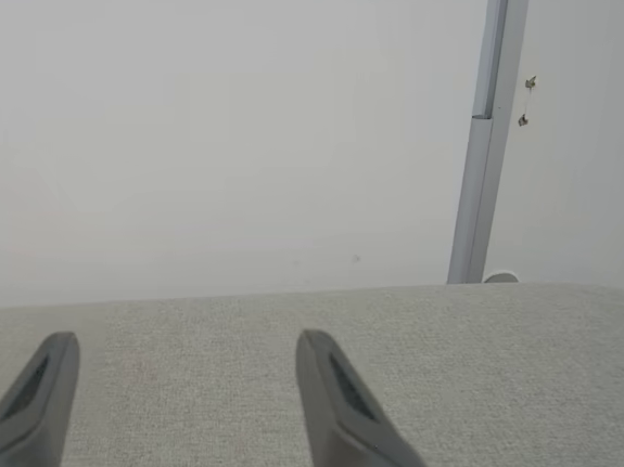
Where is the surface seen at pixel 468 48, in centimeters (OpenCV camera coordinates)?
(14.4, -17.7, 57.3)

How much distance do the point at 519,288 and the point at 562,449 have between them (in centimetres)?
18.7

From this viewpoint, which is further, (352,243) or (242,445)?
(352,243)

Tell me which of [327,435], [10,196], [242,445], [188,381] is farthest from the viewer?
[10,196]

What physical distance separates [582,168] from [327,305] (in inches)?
16.04

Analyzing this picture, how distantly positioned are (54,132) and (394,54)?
13.42 inches

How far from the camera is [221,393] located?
1.004 ft

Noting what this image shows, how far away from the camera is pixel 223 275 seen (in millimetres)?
596

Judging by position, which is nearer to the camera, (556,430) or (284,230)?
(556,430)

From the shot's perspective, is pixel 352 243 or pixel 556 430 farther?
pixel 352 243

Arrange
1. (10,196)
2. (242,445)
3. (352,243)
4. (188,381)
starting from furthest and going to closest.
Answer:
(352,243) → (10,196) → (188,381) → (242,445)

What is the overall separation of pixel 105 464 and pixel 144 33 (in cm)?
39.6

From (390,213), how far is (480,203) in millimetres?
117

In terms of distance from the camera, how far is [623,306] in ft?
1.483

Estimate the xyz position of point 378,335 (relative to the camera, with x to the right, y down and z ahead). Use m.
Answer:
(0.042, 0.069, 0.381)

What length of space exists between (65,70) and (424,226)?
40.8 centimetres

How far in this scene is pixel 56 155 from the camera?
1.672 feet

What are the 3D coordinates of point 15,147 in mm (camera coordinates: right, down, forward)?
(-297, -89, 497)

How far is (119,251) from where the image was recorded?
1.840 ft

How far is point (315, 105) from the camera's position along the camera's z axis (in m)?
0.556

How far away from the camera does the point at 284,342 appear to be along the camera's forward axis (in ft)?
1.199

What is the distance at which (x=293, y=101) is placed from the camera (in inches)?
21.66

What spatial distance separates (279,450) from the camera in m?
0.272
